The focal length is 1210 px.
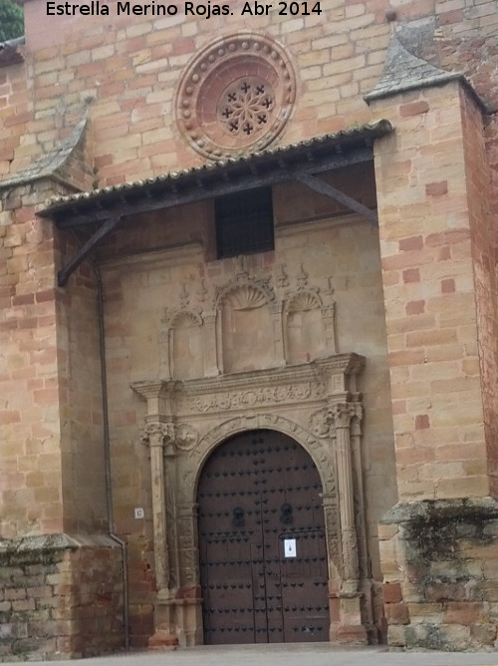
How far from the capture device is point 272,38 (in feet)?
43.5

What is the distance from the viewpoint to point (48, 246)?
522 inches

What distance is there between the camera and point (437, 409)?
10.9 metres

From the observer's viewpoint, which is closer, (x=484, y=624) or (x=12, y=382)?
(x=484, y=624)

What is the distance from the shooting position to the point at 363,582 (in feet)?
39.6

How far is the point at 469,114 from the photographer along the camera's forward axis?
11594 millimetres

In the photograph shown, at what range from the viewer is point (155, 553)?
1300 centimetres

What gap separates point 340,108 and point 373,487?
13.0 feet

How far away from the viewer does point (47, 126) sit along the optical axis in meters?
14.2

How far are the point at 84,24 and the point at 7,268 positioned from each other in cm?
310

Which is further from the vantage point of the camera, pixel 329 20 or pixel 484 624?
pixel 329 20

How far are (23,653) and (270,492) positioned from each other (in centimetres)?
302

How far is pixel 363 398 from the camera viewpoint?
40.9 feet

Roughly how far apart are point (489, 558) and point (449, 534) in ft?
1.30

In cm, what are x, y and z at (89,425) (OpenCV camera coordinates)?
(-177, 102, 1340)

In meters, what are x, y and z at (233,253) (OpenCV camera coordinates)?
(-0.17, -0.88, 13.46)

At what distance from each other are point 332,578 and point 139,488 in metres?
2.49

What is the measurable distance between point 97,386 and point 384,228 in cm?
405

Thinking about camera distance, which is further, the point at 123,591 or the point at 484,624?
the point at 123,591

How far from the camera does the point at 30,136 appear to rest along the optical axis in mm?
14250

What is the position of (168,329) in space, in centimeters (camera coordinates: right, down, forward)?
(-89, -4, 1352)
